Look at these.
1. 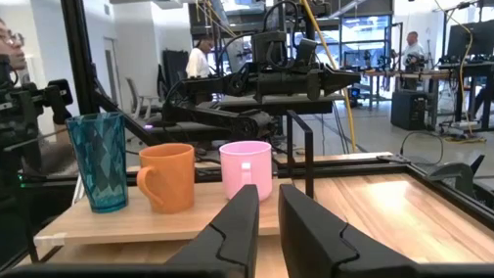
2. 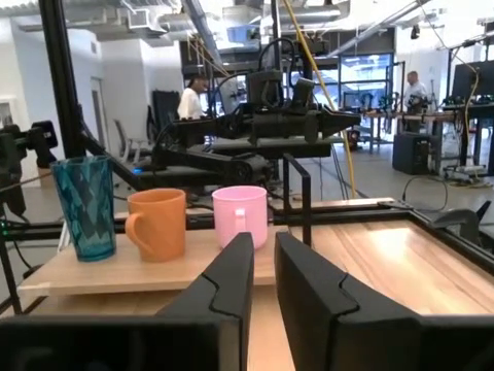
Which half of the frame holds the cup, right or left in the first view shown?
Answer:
left
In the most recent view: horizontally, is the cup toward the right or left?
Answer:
left
